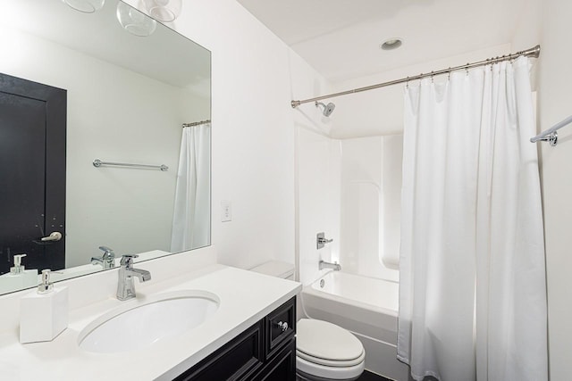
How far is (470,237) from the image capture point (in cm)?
152

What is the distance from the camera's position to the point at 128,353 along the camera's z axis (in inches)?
25.4

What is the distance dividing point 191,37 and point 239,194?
0.87 metres

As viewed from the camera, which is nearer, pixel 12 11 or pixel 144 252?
pixel 12 11

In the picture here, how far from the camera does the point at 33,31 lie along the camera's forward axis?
2.83ft

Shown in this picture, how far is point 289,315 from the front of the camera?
107 centimetres

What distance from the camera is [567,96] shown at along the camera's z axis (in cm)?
101

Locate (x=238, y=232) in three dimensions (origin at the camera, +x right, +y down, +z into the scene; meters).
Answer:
(-0.29, 0.26, 1.60)

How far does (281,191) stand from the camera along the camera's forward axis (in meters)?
2.03

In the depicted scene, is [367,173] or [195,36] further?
[367,173]

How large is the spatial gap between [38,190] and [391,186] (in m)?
2.49

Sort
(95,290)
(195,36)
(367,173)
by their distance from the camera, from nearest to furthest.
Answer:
(95,290), (195,36), (367,173)

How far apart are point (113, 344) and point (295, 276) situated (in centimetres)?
152

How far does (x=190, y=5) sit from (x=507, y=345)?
241 cm

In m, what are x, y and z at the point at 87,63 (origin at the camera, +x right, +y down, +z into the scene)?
(-0.75, -0.48, 0.99)

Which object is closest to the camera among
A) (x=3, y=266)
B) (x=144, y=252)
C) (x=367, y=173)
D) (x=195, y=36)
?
(x=3, y=266)

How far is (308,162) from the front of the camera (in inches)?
92.5

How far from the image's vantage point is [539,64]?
1.33 meters

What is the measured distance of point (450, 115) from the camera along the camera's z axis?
1.59m

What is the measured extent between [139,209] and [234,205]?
53cm

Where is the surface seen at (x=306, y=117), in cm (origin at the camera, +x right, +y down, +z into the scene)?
(18, -67, 239)

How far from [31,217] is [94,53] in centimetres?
64

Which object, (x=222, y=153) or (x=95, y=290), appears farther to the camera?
(x=222, y=153)
